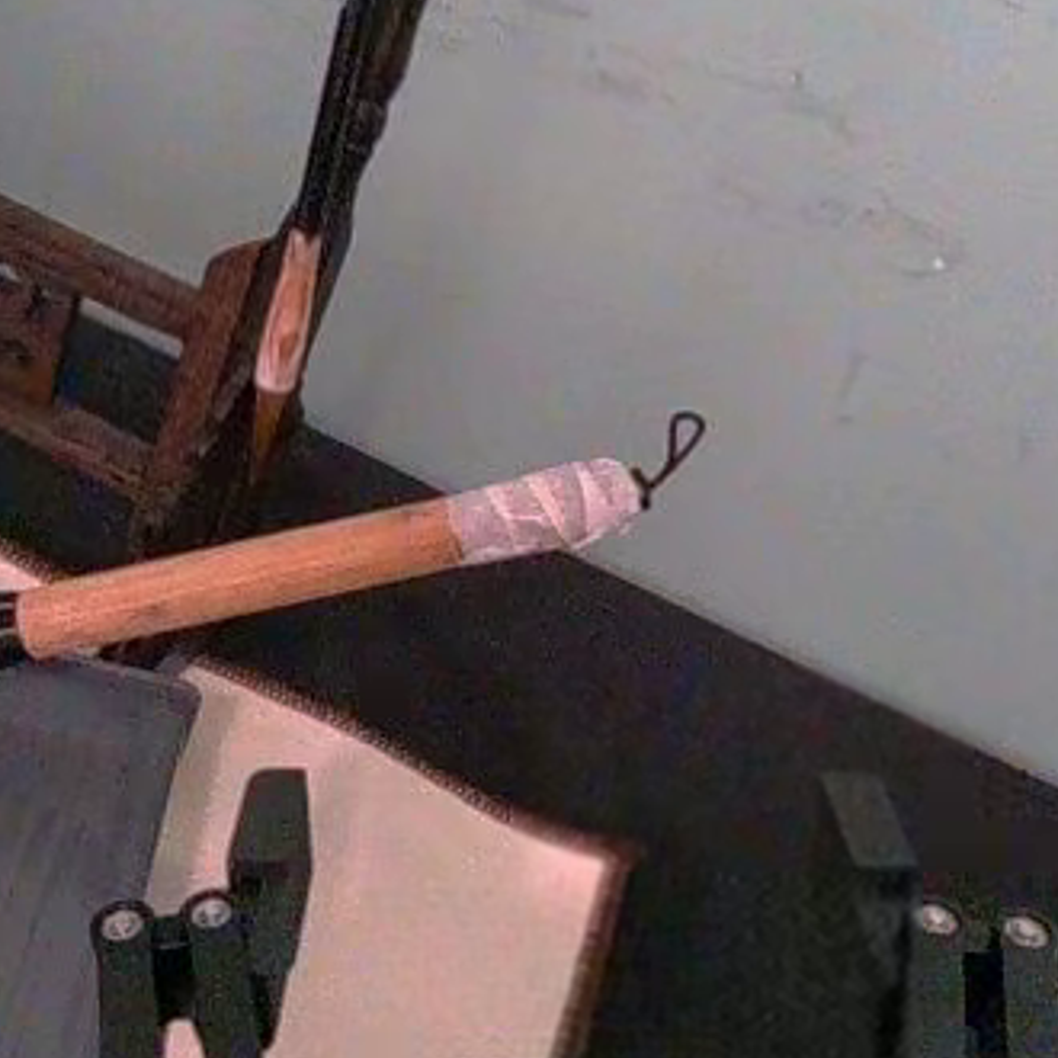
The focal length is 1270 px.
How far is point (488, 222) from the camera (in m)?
0.45
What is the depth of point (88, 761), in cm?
24.8
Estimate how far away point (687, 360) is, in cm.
44.3
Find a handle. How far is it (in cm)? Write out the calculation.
Location: (572, 504)
Edge pixels: (19, 621), (637, 492)
Size in the image = √((637 − 19)² + (621 − 492)²) = 631 px
Actual size ≈ 11.5 cm
Distance from the camera = focal length × actual size ÷ size in the image = 1270 × 11.5 ÷ 631 = 23.1 cm
